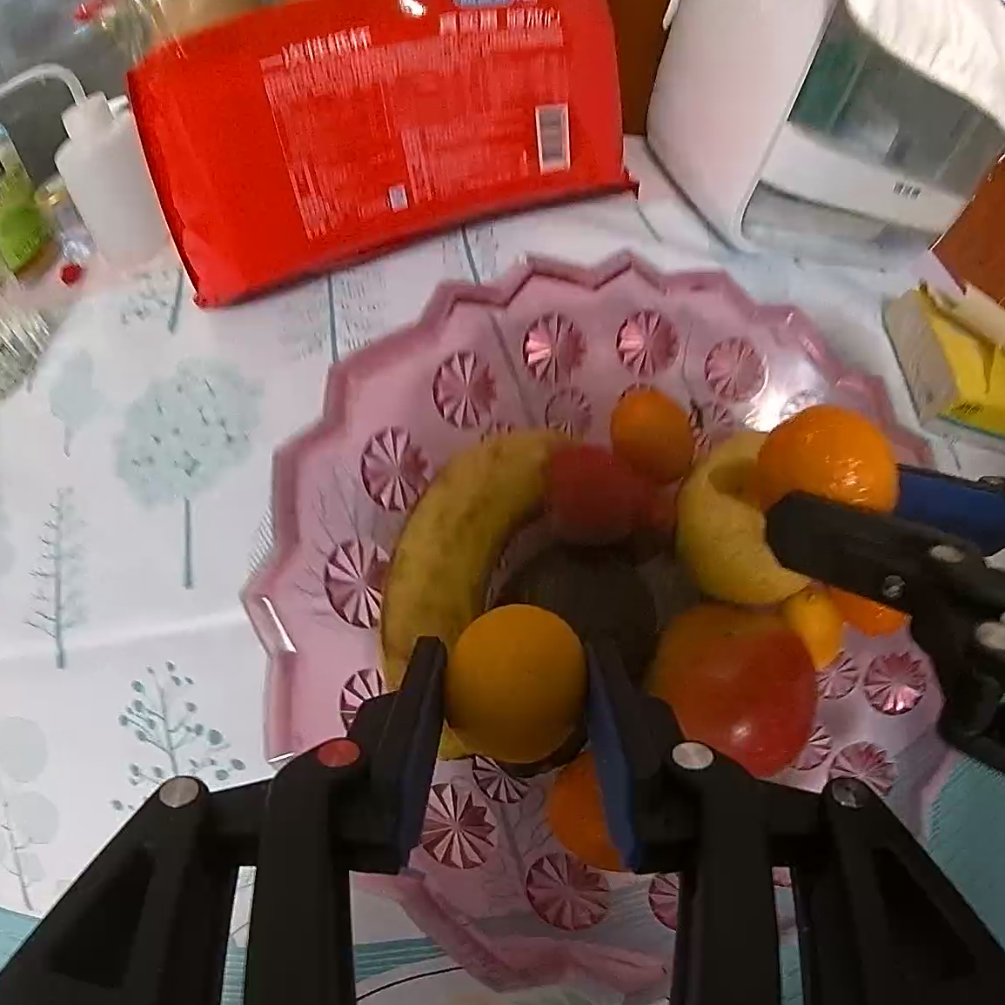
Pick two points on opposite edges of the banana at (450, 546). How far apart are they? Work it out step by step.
Physical size: about 3.0 cm
Endpoints: (406, 522), (491, 570)
Size in pixels = sqrt((491 - 406)^2 + (570 - 522)^2) = 98 px
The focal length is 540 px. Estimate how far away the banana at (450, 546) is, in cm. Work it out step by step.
Distance from the camera = focal length * physical size / size in pixels = 540 * 3.0 / 98 = 16.5 cm
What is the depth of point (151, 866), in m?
0.05
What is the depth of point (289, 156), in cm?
20.0
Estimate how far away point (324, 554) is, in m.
0.16
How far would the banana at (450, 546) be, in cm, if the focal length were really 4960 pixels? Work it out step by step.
Distance from the camera = focal length * physical size / size in pixels = 4960 * 3.0 / 98 = 151.8 cm
